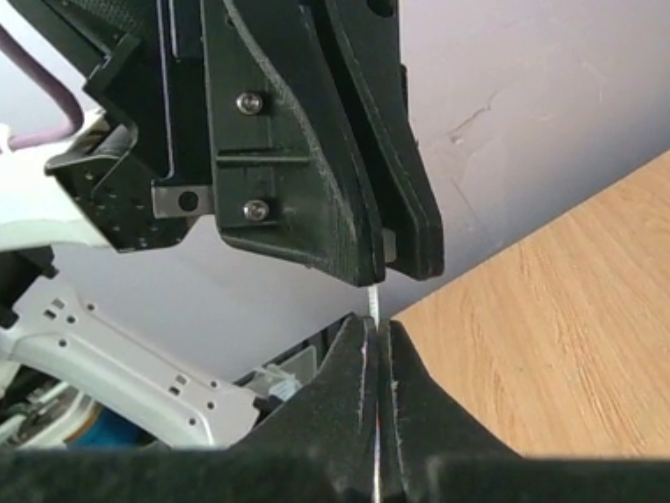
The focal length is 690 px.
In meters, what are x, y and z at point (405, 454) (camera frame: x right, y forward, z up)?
(0.008, 0.076, -0.023)

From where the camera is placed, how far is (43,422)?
97.5 cm

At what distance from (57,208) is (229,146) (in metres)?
0.227

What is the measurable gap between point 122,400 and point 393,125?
43.5 centimetres

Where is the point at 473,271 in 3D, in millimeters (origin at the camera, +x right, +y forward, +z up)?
(163, 800, -24)

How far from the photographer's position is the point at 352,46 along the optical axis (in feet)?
0.543

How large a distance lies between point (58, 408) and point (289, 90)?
93.6cm

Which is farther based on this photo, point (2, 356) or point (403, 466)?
point (2, 356)

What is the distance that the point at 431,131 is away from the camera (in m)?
0.784

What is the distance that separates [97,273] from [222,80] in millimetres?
714

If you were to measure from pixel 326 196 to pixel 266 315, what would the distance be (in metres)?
0.751

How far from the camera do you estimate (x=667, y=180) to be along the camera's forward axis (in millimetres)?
704

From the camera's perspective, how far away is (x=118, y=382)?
0.521 m

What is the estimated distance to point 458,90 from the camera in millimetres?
762

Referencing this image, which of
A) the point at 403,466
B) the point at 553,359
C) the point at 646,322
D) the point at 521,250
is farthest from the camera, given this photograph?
the point at 521,250

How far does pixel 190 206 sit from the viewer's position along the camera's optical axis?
210 millimetres

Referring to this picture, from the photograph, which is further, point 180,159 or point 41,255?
point 41,255

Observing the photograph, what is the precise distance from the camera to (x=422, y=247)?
0.136 m

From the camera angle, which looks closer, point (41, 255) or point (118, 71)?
point (118, 71)

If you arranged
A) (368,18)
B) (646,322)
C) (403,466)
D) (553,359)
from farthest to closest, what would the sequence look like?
(553,359), (646,322), (368,18), (403,466)

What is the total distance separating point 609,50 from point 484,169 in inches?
7.56

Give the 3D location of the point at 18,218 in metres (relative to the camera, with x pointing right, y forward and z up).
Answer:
(-0.177, 0.403, 0.018)

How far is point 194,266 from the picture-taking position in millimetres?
848
